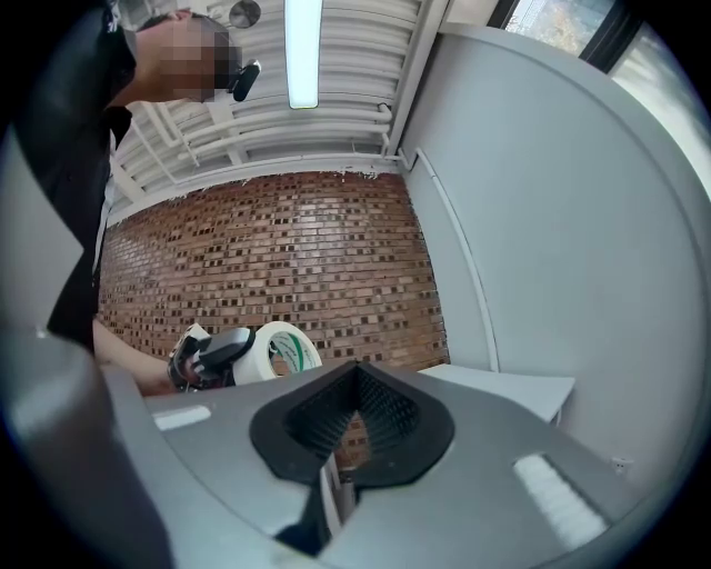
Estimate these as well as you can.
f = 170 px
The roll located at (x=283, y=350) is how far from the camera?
22.7 centimetres
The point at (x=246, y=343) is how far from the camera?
15.1 centimetres
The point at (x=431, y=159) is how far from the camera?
102.7 centimetres
